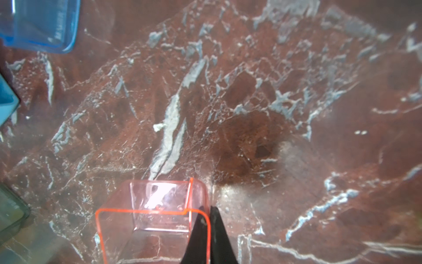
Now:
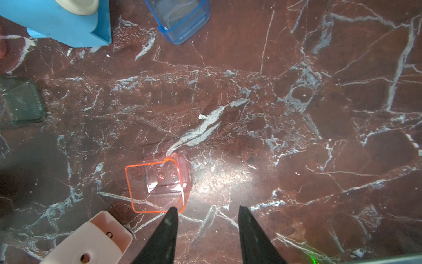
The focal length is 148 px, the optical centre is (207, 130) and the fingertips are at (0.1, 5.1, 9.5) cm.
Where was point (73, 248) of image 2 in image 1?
out of view
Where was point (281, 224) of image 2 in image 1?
[367, 226]
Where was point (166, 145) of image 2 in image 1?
[141, 186]
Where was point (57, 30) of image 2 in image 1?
out of view
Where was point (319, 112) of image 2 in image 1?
out of view
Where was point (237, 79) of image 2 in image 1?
[171, 37]
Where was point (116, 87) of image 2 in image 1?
[56, 148]
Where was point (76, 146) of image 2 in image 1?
[67, 226]
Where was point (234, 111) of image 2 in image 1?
[195, 91]
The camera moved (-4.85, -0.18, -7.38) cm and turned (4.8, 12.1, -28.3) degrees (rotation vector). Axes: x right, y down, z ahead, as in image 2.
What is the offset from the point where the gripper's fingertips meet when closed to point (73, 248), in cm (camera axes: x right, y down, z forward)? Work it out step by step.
Same point in image 1: out of view, so can't triangulate
Depth ≈ 13.9 cm
Right of the camera ≈ -12.6 cm
Down from the camera ≈ 10.4 cm
Offset = (right, down, depth) - fingertips = (-12.6, 10.4, 13.9) - (0.1, 5.1, 9.5) = (-12.7, 5.3, 4.4) cm
Would closing now pinch that exact spot? no
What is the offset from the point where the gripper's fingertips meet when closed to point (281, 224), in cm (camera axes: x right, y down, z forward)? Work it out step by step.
Same point in image 1: (367, 226)
Lens distortion: small
Without the rotation = (367, 226) rotated by (-4.8, -12.1, 28.3) degrees = (263, 282)
Parallax in y = 282 - 224 = 58 px
Pixels from centre = 282 - 130 = 152 px
Depth = (focal length × move down - pixels from centre × move ahead) / parallax = (148 × (-0.18) - 152 × (-7.38)) / 58 = (-26.64 - (-1121.76)) / 58 = 1095.12 / 58 = 18.9 cm
Right of the camera ≈ 9.4 cm
Down from the camera ≈ 11.2 cm
Offset = (right, down, depth) - fingertips = (9.4, 11.2, 18.9) - (0.1, 5.1, 9.5) = (9.3, 6.1, 9.4) cm
Would closing now pinch that exact spot? no
